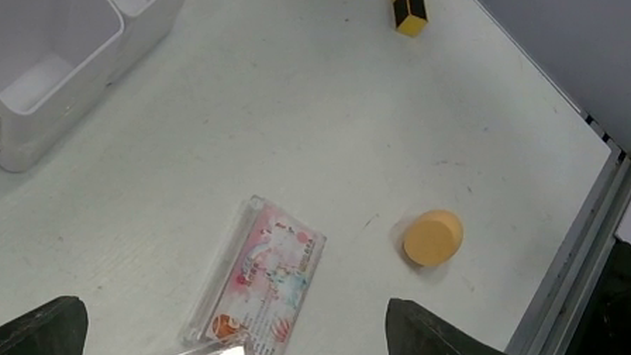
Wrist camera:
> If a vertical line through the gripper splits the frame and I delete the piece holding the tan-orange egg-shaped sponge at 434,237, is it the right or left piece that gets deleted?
right
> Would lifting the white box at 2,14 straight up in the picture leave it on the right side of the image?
no
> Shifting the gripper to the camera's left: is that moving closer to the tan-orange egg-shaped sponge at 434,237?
no
